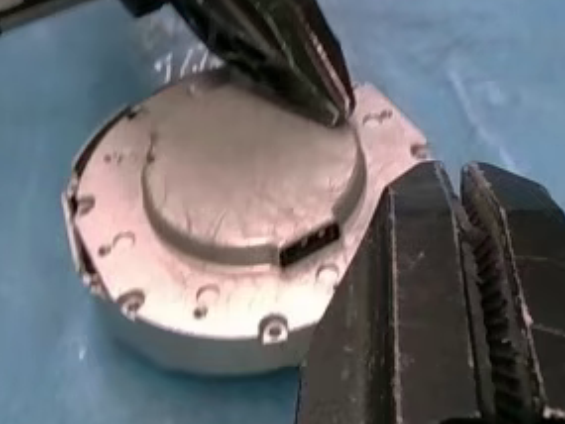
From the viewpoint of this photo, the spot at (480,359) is 67 millimetres away.
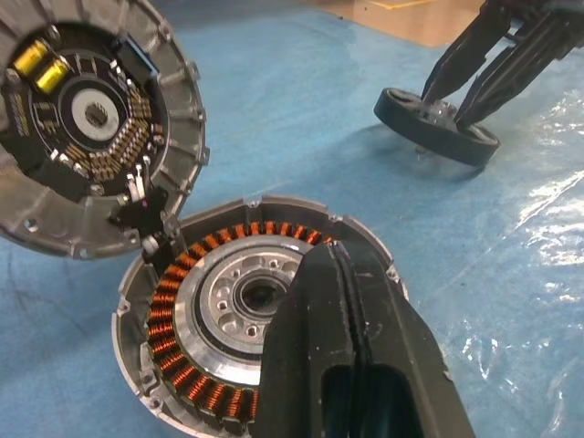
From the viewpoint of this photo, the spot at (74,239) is 106 millimetres away.
